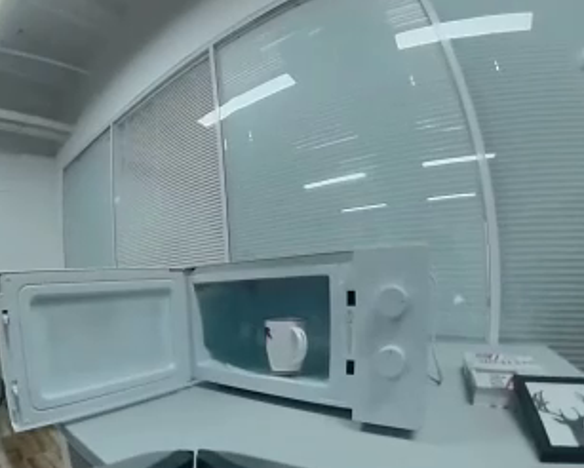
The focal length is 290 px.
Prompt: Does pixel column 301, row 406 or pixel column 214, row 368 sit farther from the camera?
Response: pixel column 214, row 368

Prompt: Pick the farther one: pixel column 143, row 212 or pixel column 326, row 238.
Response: pixel column 143, row 212

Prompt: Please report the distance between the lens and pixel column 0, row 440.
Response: ~82.6 cm

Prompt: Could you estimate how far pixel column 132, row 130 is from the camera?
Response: ~190.2 cm

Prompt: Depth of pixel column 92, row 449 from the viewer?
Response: ~23.4 cm

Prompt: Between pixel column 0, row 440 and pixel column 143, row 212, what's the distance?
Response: ~182.3 cm

